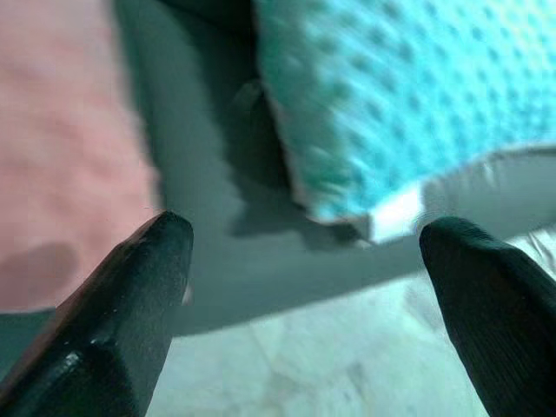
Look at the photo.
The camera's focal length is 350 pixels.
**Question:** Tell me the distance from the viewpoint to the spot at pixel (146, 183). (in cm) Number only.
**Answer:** 21.4

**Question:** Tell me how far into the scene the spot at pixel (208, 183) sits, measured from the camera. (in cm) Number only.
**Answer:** 23.6

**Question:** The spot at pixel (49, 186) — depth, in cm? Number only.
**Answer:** 17.7

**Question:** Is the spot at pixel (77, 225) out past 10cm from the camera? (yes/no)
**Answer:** yes

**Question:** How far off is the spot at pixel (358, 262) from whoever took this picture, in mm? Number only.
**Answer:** 319

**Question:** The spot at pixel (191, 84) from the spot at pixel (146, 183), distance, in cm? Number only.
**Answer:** 8.0

